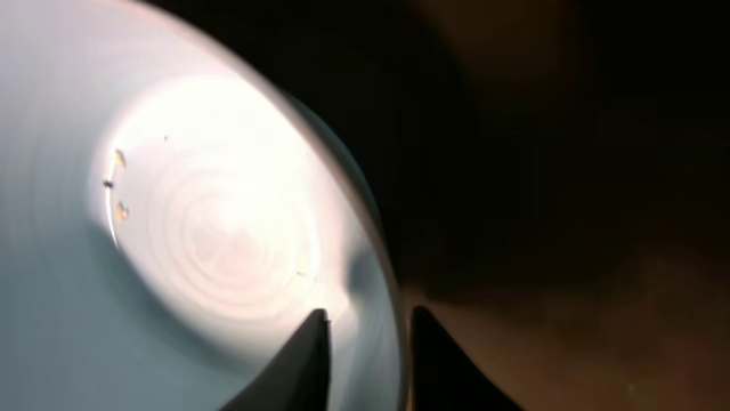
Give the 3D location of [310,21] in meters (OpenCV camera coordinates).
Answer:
(-0.012, -0.045, 0.091)

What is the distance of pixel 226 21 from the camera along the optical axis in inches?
3.74

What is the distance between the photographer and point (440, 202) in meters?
0.097

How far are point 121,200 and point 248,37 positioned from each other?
65 millimetres

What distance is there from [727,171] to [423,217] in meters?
0.068

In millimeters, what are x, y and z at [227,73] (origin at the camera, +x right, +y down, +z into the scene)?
(-35, -34, 96)

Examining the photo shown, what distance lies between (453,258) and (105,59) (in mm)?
110

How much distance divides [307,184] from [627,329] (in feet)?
0.304

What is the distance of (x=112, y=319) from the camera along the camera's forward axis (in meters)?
0.121

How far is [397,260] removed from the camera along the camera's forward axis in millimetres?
104

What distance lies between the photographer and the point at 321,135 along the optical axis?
97 mm

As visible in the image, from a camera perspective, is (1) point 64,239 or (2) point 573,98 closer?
(2) point 573,98

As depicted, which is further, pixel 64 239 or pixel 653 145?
pixel 64 239

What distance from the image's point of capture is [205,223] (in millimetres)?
109

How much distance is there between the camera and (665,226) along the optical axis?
0.087 metres

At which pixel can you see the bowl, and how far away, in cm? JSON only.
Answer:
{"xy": [205, 251], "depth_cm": 11.2}

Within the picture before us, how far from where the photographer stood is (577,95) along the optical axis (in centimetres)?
8.3
